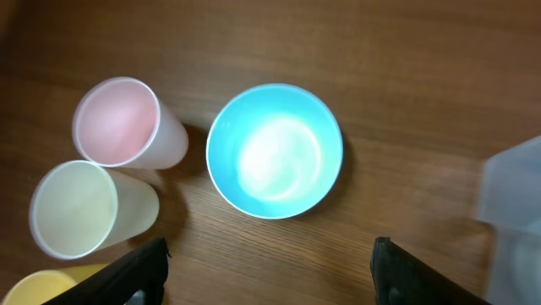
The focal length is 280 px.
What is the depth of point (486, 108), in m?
0.263
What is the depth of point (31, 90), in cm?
34.4
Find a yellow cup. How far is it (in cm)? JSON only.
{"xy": [46, 283], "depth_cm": 21.3}
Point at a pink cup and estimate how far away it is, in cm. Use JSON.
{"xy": [130, 135], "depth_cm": 28.6}
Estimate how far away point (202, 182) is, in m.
0.291
